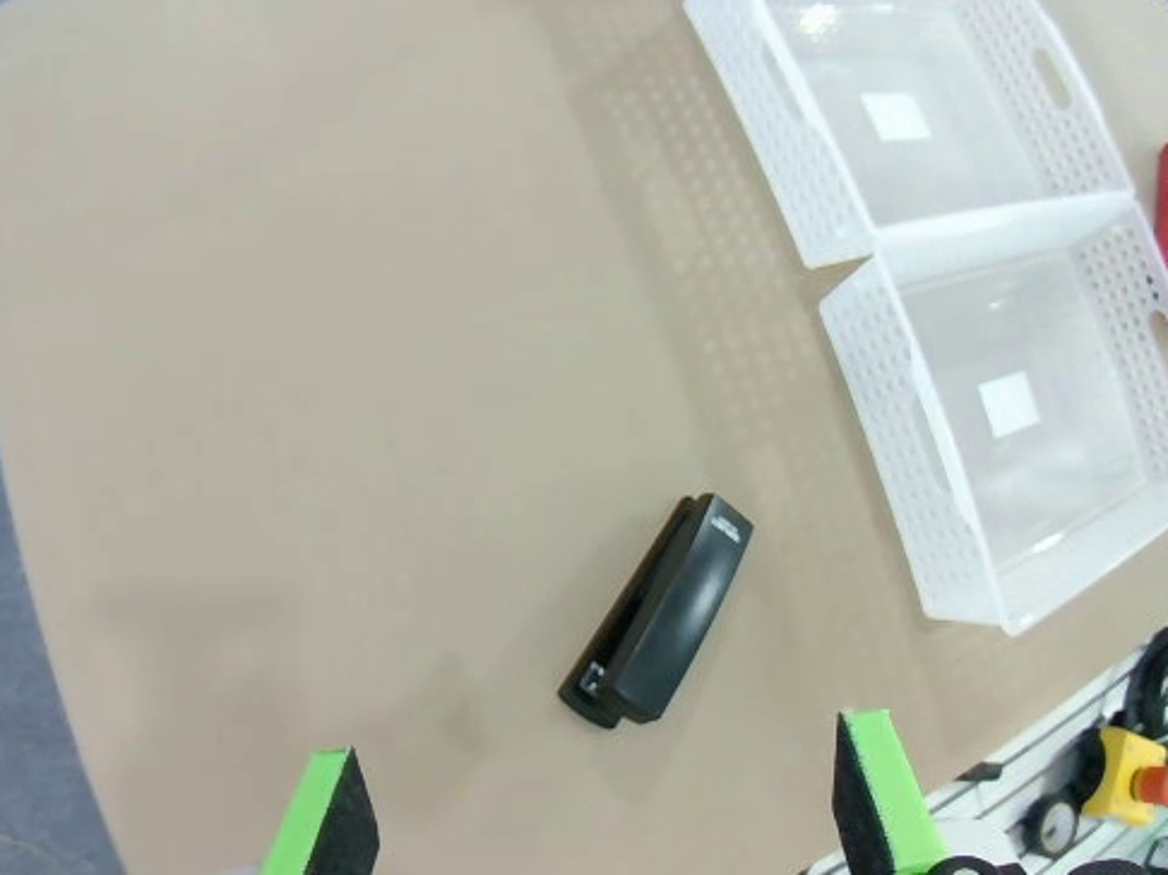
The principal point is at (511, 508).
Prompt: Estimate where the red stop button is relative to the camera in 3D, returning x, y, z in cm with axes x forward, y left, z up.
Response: (59.9, -53.9, -23.1)

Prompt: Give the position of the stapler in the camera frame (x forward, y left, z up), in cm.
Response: (37.8, -6.5, -4.6)

